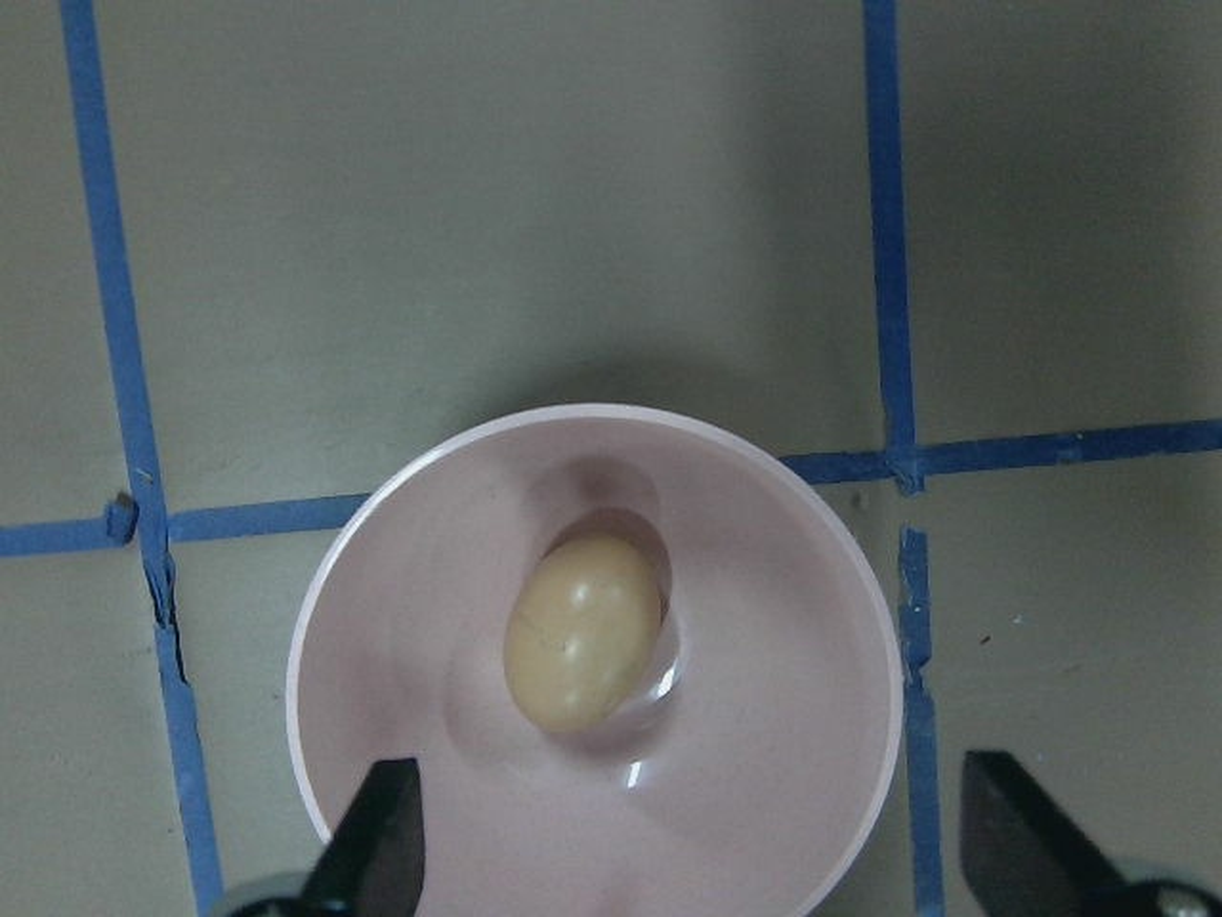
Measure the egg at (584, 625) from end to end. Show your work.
True size ≈ 5.9 cm
Edge pixels: (538, 727), (623, 539)
Size in the image = sqrt((623 - 538)^2 + (727 - 539)^2) = 206 px
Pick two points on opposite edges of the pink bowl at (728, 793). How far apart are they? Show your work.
True size ≈ 14.8 cm
Edge pixels: (291, 661), (898, 661)
Size in the image = 898 - 291 = 607 px
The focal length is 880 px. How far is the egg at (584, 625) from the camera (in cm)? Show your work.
Distance = focal length * true size / size in the image = 880 * 5.9 / 206 = 25.2 cm
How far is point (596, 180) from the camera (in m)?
0.266
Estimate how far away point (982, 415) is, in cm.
27.6
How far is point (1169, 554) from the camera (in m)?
0.282
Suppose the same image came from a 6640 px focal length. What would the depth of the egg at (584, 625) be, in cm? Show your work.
Distance = focal length * true size / size in the image = 6640 * 5.9 / 206 = 190.2 cm
